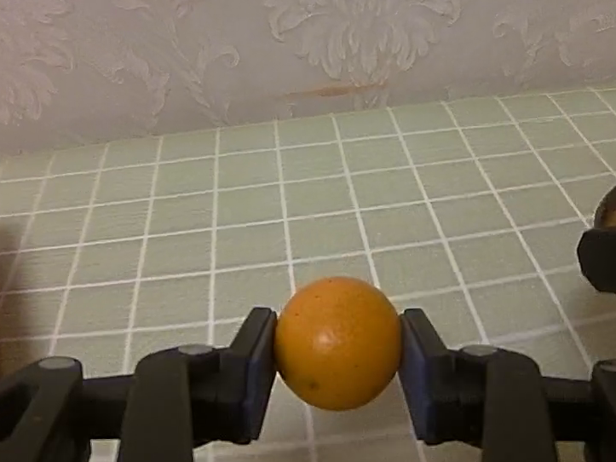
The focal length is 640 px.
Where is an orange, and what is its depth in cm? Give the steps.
Pixel: (336, 343)
Edge pixels: (338, 276), (338, 411)
Size in the image = 411 − 276 = 135 px
True size ≈ 3.1 cm
Depth = focal length × true size / size in the image = 640 × 3.1 / 135 = 14.7 cm
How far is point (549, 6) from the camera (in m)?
0.430
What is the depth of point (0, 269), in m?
0.306
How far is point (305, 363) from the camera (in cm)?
13.5
